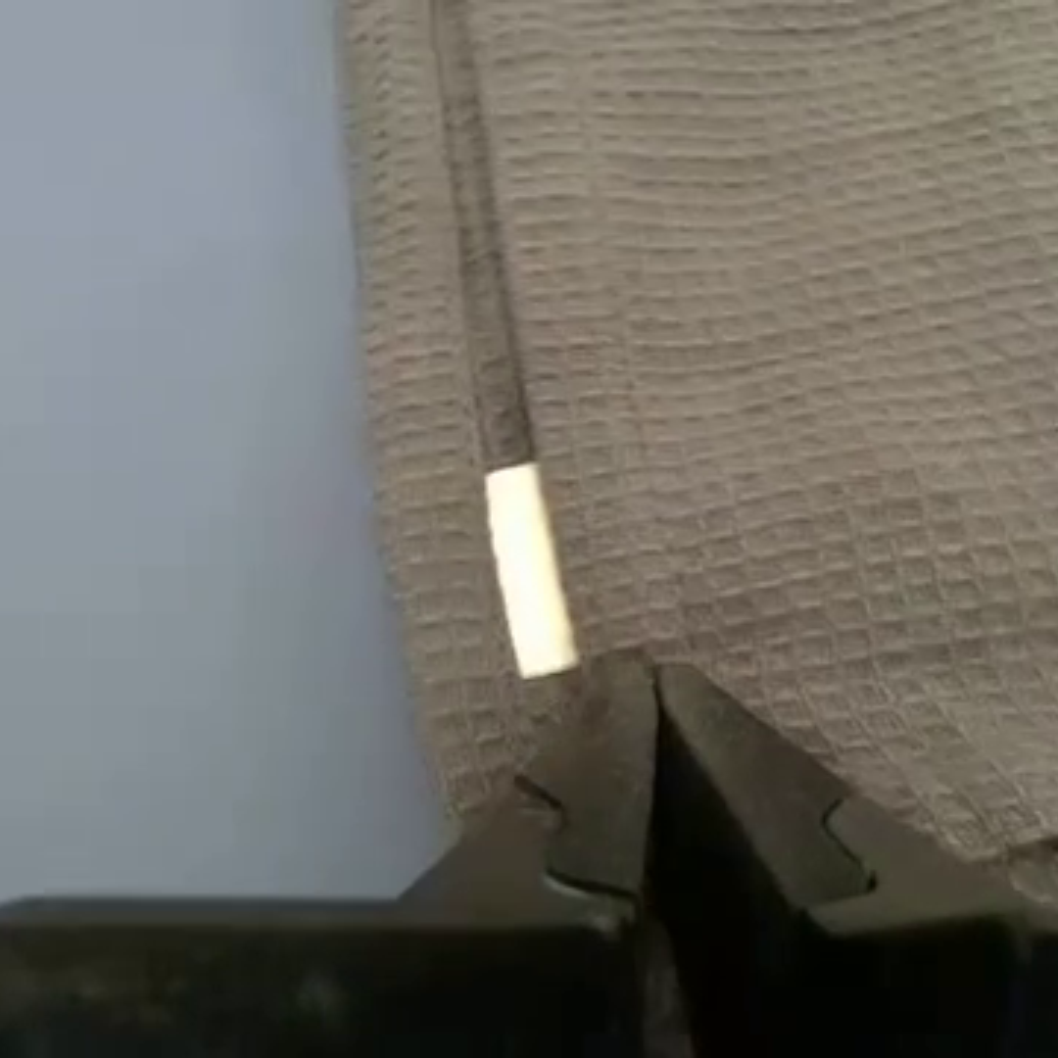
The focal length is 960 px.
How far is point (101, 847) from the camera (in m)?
0.111
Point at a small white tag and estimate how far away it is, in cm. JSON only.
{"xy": [530, 568], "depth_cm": 11.7}
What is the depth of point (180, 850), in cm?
11.0
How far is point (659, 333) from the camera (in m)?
0.130
